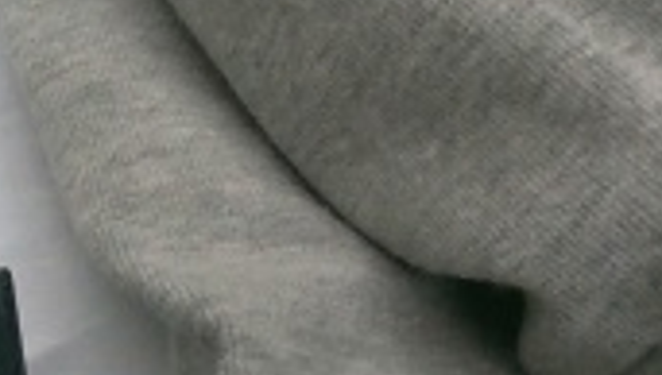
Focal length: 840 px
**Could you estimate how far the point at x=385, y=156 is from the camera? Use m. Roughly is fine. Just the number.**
0.10

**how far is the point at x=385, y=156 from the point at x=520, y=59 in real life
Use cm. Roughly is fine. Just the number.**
2

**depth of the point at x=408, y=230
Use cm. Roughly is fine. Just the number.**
10

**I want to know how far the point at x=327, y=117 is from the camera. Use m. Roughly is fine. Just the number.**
0.10

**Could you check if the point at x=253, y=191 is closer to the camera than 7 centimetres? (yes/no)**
No.

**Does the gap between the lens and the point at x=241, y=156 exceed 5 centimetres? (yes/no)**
Yes.

